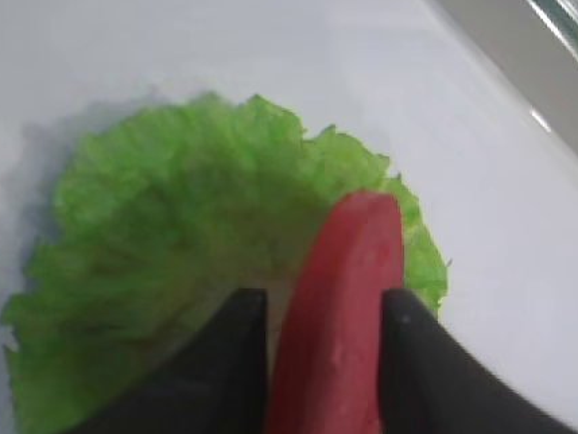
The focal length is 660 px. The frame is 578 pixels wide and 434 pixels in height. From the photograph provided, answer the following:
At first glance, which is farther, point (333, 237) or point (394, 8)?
point (394, 8)

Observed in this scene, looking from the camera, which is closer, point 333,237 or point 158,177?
point 333,237

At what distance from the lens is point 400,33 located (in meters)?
0.21

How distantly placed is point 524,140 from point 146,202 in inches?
5.32

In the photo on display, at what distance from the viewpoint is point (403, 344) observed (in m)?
0.10

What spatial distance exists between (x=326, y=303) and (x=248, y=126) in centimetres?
6.8

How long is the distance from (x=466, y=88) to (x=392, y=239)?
4.04 inches

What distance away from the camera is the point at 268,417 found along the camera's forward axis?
122 millimetres

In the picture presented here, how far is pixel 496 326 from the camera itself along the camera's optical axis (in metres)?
0.23

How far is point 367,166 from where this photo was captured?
18.3 centimetres

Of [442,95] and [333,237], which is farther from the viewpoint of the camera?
[442,95]

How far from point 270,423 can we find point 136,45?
114mm

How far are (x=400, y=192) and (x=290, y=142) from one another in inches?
1.44

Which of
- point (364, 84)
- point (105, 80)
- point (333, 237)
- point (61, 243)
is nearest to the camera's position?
point (333, 237)

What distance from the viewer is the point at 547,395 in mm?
233

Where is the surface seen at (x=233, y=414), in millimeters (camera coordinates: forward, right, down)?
(88, -7, 26)

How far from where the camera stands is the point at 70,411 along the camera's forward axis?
0.16 m

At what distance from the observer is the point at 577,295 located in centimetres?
23.5

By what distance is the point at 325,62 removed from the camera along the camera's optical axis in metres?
0.20

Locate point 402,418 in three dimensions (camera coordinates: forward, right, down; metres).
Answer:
(0.099, 0.017, 0.030)

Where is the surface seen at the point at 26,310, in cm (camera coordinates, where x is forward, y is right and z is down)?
(15.8, -6.1, 2.2)

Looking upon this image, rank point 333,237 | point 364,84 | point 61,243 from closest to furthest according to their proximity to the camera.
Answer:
point 333,237
point 61,243
point 364,84
